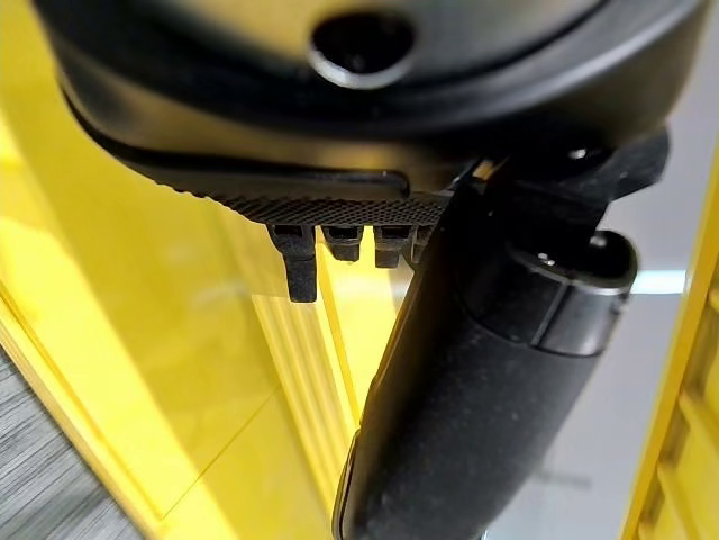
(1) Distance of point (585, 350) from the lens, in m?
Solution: Its depth is about 0.065 metres.
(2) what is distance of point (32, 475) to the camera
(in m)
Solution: Estimated at 0.522 metres.
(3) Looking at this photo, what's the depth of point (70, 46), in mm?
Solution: I'd say 44 millimetres.
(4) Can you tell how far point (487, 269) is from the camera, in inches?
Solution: The depth is 2.5 inches.
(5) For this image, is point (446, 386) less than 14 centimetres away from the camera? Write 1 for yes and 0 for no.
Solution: 1
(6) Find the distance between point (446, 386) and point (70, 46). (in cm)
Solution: roughly 8.2 centimetres
